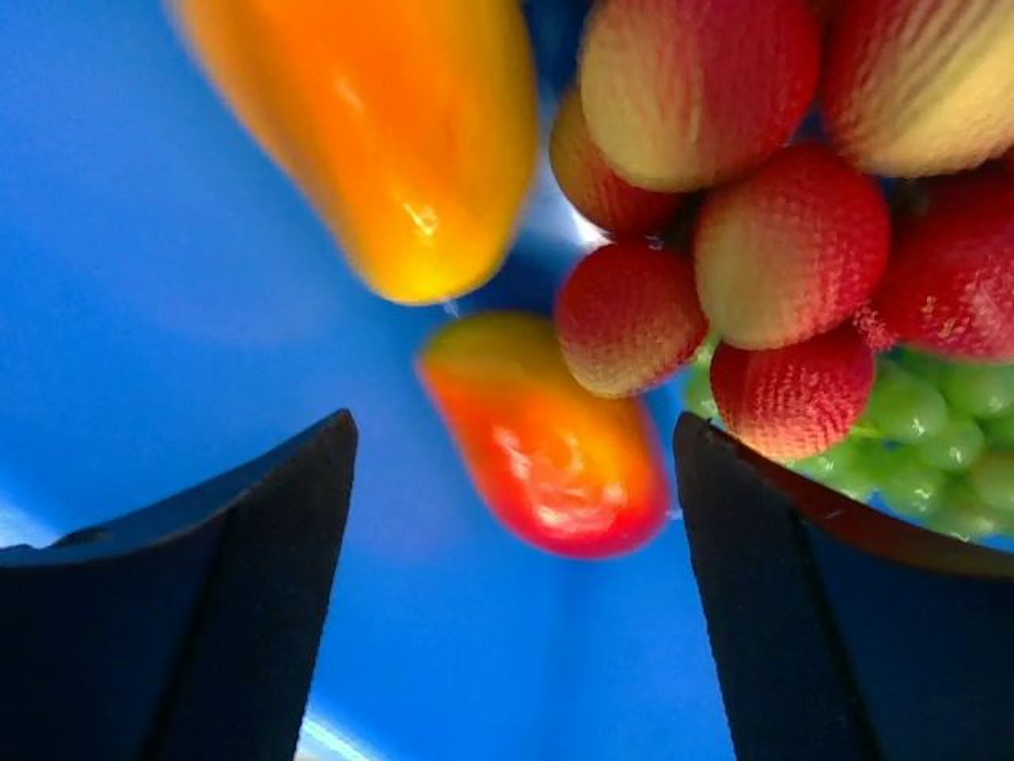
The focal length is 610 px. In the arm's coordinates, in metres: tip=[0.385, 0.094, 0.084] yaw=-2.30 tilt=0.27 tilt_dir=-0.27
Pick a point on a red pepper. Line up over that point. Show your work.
Red pepper: at (547, 446)
Spot straight below the gripper: (515, 394)
Offset right in the image ≈ 0.010 m
Offset up in the image ≈ -0.014 m
Image right, in the arm's axes = (cos(yaw), sin(yaw)) = (cos(-2.30), sin(-2.30)) = (-0.666, -0.746)
Image up, in the arm's axes = (-sin(yaw), cos(yaw)) = (0.746, -0.666)
Move = offset right × image right + offset up × image up = 0.010 × (-0.666, -0.746) + (-0.014) × (0.746, -0.666) = (-0.017, 0.002) m
Goal = tip + move = (0.385, 0.094) + (-0.017, 0.002) = (0.368, 0.096) m
Length of the move = √((-0.017)² + 0.002²) = 0.017 m
Lined up already (within 0.02 m)? 0.017 < 0.02, so yes
